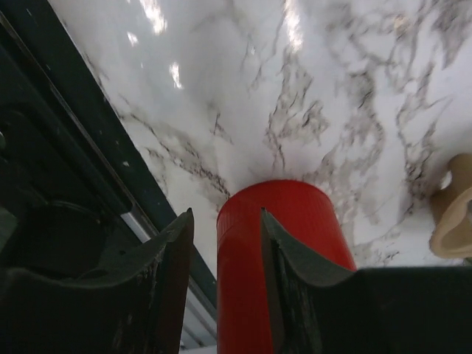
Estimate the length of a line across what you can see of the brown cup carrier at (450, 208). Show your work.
True size: about 8.2 cm
Opposite edges: (450, 160), (450, 257)
Apparent size = 257 - 160 = 97 px
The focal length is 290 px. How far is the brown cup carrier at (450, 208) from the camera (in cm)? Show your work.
Depth = focal length * true size / apparent size = 290 * 8.2 / 97 = 24.5 cm
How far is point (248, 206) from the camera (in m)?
0.217
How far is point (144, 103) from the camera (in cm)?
18.1
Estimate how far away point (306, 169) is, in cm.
22.5
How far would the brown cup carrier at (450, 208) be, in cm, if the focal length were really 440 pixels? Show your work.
Depth = focal length * true size / apparent size = 440 * 8.2 / 97 = 37.2 cm
